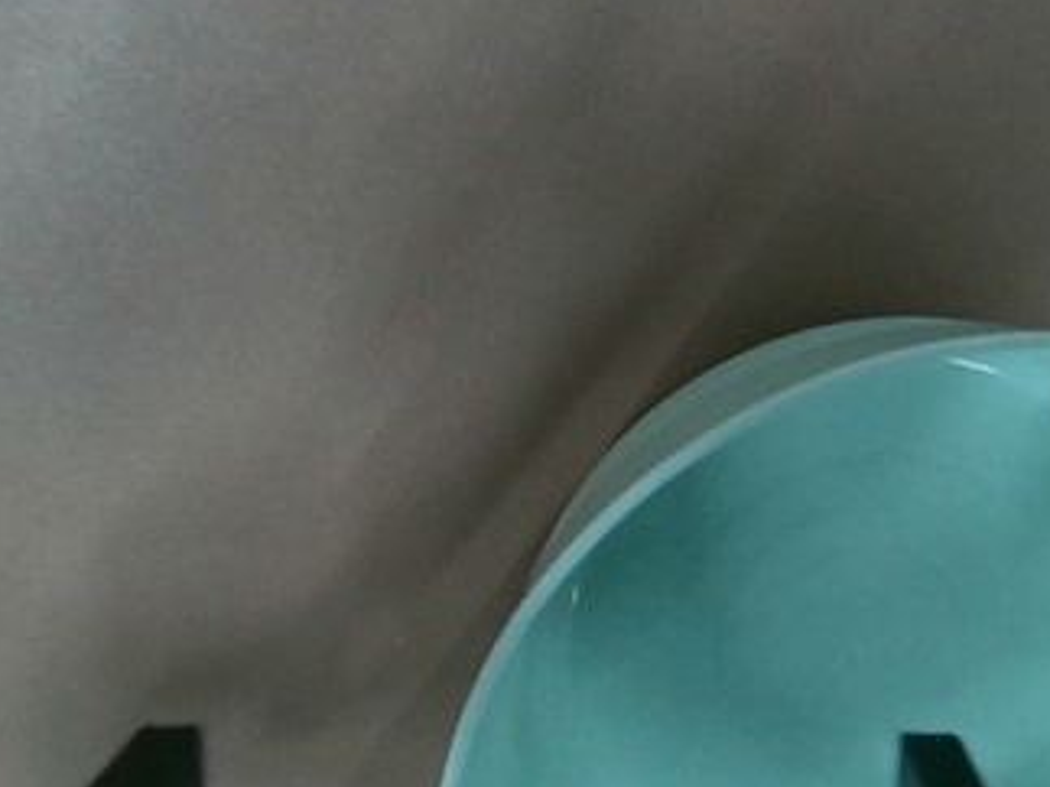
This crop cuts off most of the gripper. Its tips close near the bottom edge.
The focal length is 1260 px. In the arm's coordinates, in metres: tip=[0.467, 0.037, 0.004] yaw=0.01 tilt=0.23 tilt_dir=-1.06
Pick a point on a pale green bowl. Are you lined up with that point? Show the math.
Pale green bowl: pixel (950, 700)
Spot straight below the gripper: (553, 743)
Error right in the image ≈ 0.061 m
Error up in the image ≈ -0.010 m, ignoring height (the point only appears above the landing spot because of the viewpoint)
Image right, in the arm's axes = (cos(yaw), sin(yaw)) = (cos(0.01), sin(0.01)) = (1.000, 0.010)
Image up, in the arm's axes = (-sin(yaw), cos(yaw)) = (-0.010, 1.000)
Move = error right · image right + error up · image up = 0.061 · (1.000, 0.010) + (-0.010) · (-0.010, 1.000) = (0.061, -0.009) m
Goal = tip + move = (0.467, 0.037) + (0.061, -0.009) = (0.528, 0.028) m
Distance to move = √(0.061² + (-0.009)²) = 0.062 m
Lined up (within 0.02 m)? 0.062 ≥ 0.02, so no
